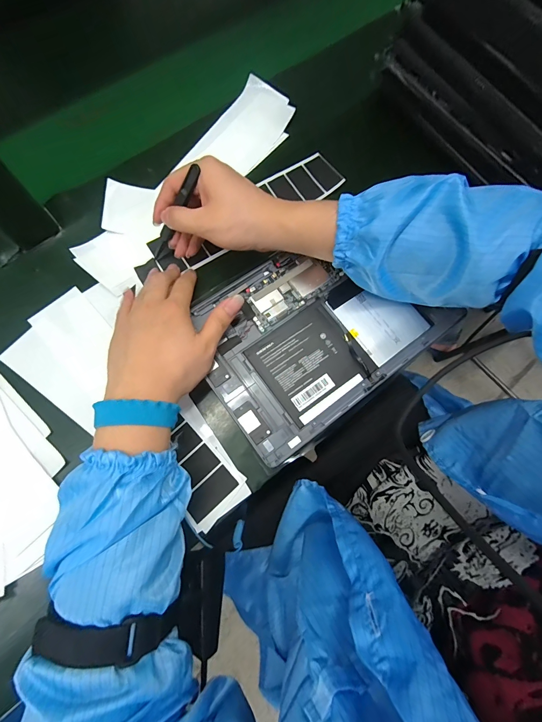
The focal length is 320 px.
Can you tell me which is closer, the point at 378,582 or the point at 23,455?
the point at 378,582

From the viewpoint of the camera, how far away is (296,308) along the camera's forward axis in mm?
322

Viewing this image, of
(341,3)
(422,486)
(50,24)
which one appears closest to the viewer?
(422,486)

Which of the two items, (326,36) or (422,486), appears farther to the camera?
(326,36)

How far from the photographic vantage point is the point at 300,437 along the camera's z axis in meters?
0.290

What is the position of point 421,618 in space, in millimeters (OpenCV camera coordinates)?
(102, 174, 214)

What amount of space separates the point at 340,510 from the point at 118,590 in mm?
198

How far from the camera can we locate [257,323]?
31.3 centimetres

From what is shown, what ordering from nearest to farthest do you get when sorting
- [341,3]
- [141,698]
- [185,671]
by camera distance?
[141,698]
[185,671]
[341,3]

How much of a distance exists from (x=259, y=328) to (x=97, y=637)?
10.10 inches

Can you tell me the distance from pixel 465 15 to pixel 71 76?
0.856m

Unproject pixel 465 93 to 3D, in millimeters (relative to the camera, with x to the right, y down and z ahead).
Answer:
(204, -281, 332)

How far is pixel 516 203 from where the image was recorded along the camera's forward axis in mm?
235

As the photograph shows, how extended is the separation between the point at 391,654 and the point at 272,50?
948 millimetres

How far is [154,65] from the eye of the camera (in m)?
0.748

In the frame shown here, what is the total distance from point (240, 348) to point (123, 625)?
0.221 m

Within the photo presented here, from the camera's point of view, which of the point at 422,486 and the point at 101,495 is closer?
the point at 101,495

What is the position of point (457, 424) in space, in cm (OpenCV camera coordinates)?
(18.5, 6.3, 31.5)

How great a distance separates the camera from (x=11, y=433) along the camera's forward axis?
0.299 meters

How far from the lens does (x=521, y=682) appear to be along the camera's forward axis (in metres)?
0.147

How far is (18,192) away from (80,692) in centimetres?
39.0

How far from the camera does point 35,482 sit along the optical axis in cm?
29.0

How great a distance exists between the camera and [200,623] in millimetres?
245
